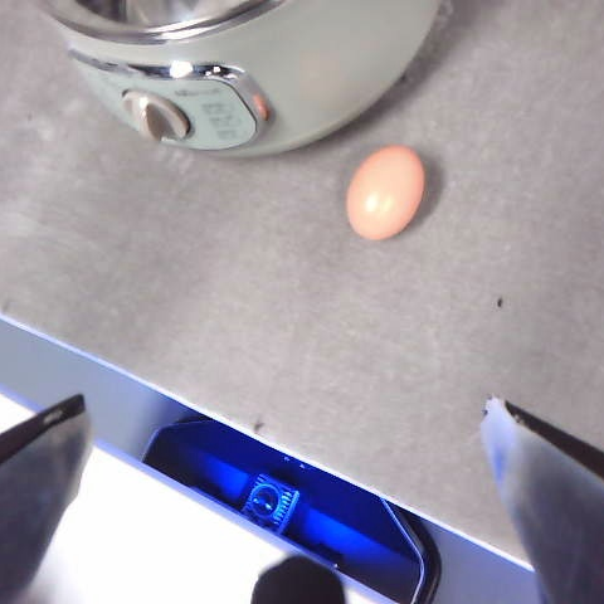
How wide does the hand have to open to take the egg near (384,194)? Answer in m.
Around 0.044 m
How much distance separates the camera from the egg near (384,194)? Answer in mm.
Around 329 mm
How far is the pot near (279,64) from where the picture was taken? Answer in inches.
Around 11.4 in
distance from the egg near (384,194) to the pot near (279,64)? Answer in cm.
Around 9.2 cm
